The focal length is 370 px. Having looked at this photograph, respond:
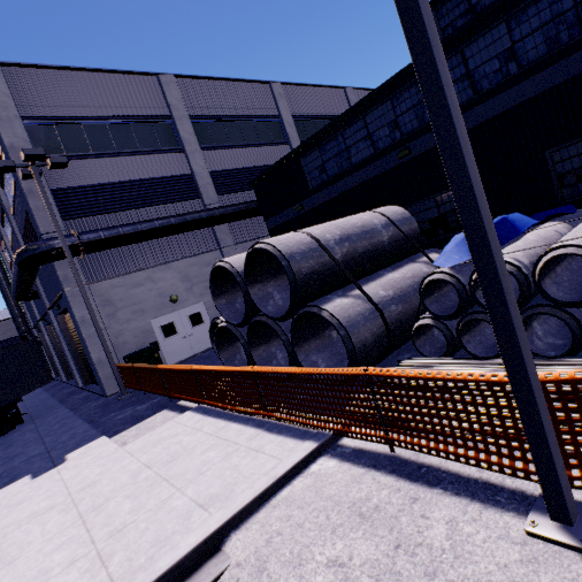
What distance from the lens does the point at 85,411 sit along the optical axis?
15.4 metres

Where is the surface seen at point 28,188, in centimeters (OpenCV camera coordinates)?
(-1117, -439, 1607)

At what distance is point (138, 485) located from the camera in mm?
6592

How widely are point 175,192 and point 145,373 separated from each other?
10680mm

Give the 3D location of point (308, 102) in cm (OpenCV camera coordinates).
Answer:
(138, -1408, 2763)

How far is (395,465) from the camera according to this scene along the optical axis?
4.84 metres

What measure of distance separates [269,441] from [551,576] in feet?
14.5

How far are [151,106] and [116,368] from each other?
45.9 ft

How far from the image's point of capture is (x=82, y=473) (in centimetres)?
818

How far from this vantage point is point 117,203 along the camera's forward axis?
18363 millimetres

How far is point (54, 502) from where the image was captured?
719cm

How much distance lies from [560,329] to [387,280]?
3.76 m

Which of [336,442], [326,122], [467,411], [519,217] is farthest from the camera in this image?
[326,122]

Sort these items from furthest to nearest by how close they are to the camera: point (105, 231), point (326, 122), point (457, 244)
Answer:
point (326, 122), point (105, 231), point (457, 244)

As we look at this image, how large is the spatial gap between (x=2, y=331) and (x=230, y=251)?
4843cm

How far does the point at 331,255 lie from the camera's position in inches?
353

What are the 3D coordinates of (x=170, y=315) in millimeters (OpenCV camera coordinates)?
(-6168, 1269, 19183)

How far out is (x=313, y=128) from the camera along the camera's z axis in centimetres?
2770

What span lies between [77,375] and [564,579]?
25.4 meters

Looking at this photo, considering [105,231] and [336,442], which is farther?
[105,231]

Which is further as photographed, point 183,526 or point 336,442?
point 336,442

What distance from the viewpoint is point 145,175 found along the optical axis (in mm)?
19397

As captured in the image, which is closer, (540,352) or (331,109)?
(540,352)
